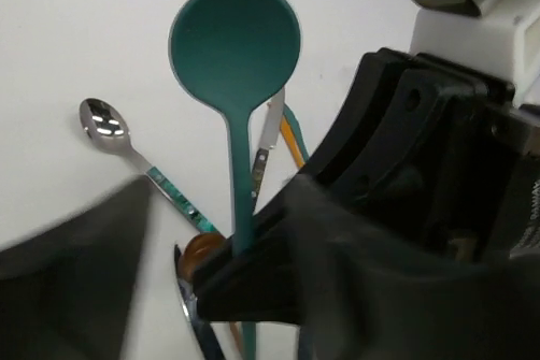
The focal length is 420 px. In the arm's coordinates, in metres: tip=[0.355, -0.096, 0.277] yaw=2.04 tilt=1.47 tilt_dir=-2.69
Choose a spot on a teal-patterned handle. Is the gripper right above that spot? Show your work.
Teal-patterned handle: pixel (183, 205)
Where the gripper would land: (161, 314)
Offset right in the picture ≈ 0.012 m
Offset up in the picture ≈ 0.098 m
Picture right, in the arm's axes = (cos(yaw), sin(yaw)) = (cos(2.04), sin(2.04)) = (-0.452, 0.892)
Picture up, in the arm's axes = (-sin(yaw), cos(yaw)) = (-0.892, -0.452)
Move = offset right · picture right + offset up · picture up = 0.012 · (-0.452, 0.892) + 0.098 · (-0.892, -0.452) = (-0.093, -0.034) m
Target = tip + move = (0.355, -0.096) + (-0.093, -0.034) = (0.262, -0.130) m
Distance to move = √((-0.093)² + (-0.034)²) = 0.099 m
Lined up (within 0.02 m)? 0.099 ≥ 0.02, so no
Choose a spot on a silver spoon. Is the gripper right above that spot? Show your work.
Silver spoon: pixel (104, 125)
Where the gripper would land: (161, 314)
Offset right in the picture ≈ -0.074 m
Offset up in the picture ≈ 0.170 m
Picture right, in the arm's axes = (cos(yaw), sin(yaw)) = (cos(2.04), sin(2.04)) = (-0.452, 0.892)
Picture up, in the arm's axes = (-sin(yaw), cos(yaw)) = (-0.892, -0.452)
Move = offset right · picture right + offset up · picture up = -0.074 · (-0.452, 0.892) + 0.170 · (-0.892, -0.452) = (-0.118, -0.143) m
Target = tip + move = (0.355, -0.096) + (-0.118, -0.143) = (0.237, -0.239) m
Distance to move = √((-0.118)² + (-0.143)²) = 0.185 m
Lined up (within 0.02 m)? 0.185 ≥ 0.02, so no
